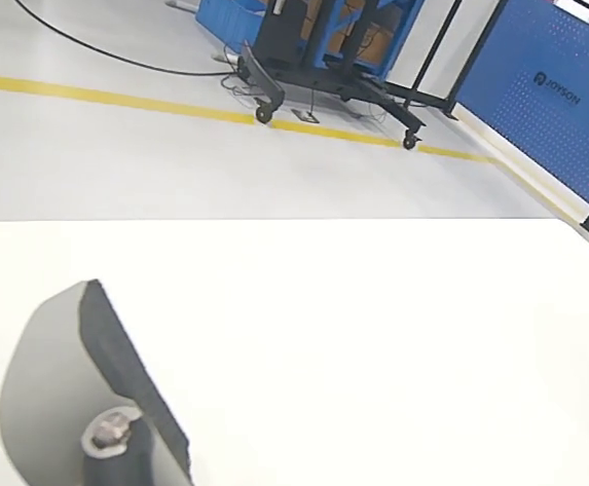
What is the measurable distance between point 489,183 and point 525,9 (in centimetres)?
145.8

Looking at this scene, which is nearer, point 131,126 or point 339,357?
point 339,357

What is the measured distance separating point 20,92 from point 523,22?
3.28 metres

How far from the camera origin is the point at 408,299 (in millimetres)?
457

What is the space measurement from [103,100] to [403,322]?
5.773ft

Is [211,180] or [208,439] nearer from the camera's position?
[208,439]

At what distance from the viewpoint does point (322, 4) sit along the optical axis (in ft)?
8.33

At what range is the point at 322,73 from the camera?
277.3 cm

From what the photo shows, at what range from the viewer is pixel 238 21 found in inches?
114.78

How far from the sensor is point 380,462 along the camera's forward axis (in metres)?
0.29

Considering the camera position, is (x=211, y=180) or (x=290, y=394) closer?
(x=290, y=394)

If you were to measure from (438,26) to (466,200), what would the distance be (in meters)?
1.47

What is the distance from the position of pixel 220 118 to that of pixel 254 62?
437 millimetres

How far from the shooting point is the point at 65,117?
1723 millimetres

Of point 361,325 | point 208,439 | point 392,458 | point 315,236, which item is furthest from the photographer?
point 315,236

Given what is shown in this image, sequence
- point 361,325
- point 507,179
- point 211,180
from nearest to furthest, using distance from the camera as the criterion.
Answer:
point 361,325 → point 211,180 → point 507,179

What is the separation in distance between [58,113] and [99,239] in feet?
5.04

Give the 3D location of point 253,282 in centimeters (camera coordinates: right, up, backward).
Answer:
(-3.1, -3.0, -39.1)

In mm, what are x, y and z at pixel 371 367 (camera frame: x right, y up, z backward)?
(57, -93, -362)

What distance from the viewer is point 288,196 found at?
1.86 meters

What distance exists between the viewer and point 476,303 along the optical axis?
0.50 metres

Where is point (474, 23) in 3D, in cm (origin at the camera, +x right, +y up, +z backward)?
(133.2, 165.7, -364.9)

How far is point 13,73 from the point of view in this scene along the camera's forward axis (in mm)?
1826
